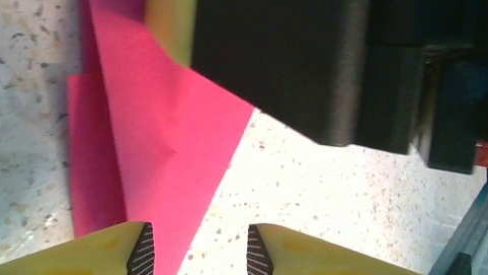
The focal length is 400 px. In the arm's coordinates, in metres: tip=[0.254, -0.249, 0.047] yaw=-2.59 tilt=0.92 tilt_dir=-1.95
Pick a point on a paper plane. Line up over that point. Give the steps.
Paper plane: pixel (146, 97)
Going straight down, the gripper lands at: (109, 210)
Offset right in the picture ≈ 0.012 m
Offset up in the picture ≈ 0.034 m
Picture right, in the arm's axes = (cos(yaw), sin(yaw)) = (cos(-2.59), sin(-2.59)) = (-0.852, -0.524)
Picture up, in the arm's axes = (-sin(yaw), cos(yaw)) = (0.524, -0.852)
Move = offset right * picture right + offset up * picture up = 0.012 * (-0.852, -0.524) + 0.034 * (0.524, -0.852) = (0.008, -0.035) m
New position = tip + move = (0.254, -0.249) + (0.008, -0.035) = (0.262, -0.284) m
Distance to move = sqrt(0.008^2 + (-0.035)^2) = 0.036 m
Lined up already (within 0.02 m)? 0.036 >= 0.02, so no
